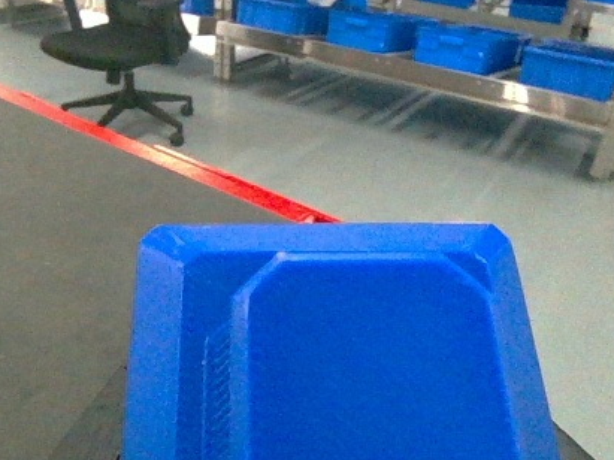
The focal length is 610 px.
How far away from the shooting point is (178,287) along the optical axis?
65mm

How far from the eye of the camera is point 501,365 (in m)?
0.066

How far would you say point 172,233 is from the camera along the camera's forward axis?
7.2 centimetres

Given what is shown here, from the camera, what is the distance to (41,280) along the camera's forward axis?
0.445m

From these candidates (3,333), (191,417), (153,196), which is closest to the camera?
(191,417)

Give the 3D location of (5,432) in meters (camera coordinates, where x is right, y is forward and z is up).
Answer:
(-0.167, 0.322, -0.112)

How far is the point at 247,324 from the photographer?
0.063 m

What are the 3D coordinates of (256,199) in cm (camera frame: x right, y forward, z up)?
(-5.1, 60.0, 3.0)

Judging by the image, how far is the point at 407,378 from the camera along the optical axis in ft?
0.214

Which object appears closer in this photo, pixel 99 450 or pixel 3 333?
pixel 99 450

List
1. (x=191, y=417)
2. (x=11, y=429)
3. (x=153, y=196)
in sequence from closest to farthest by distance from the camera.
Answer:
(x=191, y=417), (x=11, y=429), (x=153, y=196)

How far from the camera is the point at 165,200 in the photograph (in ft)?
1.884

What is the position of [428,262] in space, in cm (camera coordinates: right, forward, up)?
(1.3, 6.8, -0.4)

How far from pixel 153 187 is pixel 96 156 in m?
0.103

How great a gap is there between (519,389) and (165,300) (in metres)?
0.040

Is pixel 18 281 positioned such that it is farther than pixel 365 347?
Yes

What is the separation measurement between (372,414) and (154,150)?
2.158 ft

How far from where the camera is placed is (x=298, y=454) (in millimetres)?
61

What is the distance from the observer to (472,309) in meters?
0.068

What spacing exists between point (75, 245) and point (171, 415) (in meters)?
0.467

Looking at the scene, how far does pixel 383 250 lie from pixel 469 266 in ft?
0.033

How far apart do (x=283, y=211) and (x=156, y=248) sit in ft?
1.681

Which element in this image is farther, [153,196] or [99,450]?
[153,196]
